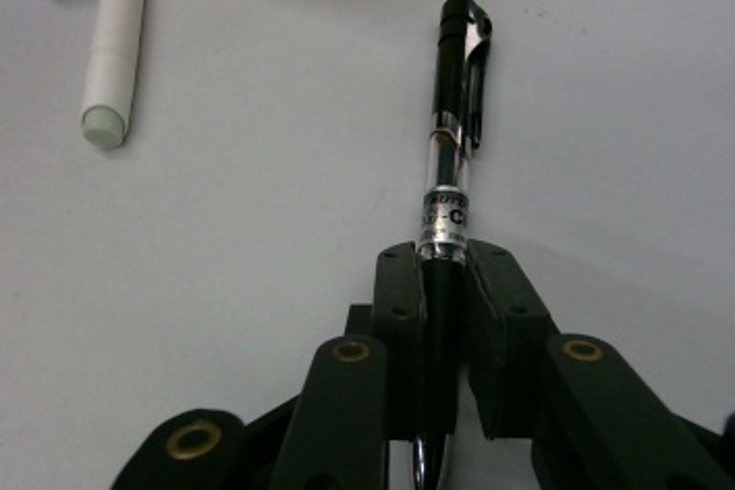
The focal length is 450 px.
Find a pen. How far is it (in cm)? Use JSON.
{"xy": [466, 25], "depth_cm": 12.4}
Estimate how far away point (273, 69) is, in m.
0.15
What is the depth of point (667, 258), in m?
0.11
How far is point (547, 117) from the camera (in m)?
0.13
